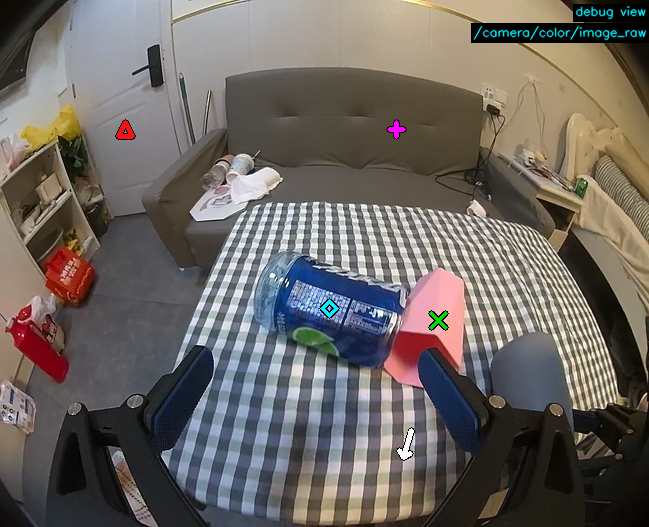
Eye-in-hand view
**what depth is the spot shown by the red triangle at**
96 cm

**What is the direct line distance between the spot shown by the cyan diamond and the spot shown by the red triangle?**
166 cm

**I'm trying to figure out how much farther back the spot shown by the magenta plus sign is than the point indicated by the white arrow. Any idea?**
74 cm

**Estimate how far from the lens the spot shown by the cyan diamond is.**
17 cm

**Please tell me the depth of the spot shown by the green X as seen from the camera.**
16 cm

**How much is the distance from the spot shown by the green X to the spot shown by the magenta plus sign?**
102 cm

